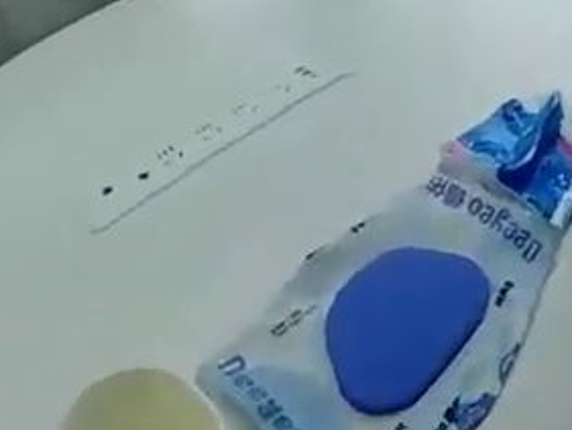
What distance is the surface at (279,78) from the camera at, in inches? No need to be exact.
17in.
What's farther from the viewpoint: the surface at (102,361) or the surface at (371,204)?
The surface at (371,204).
How far is the surface at (102,361) to the surface at (192,261), in inches? No need to be exact.
3in.
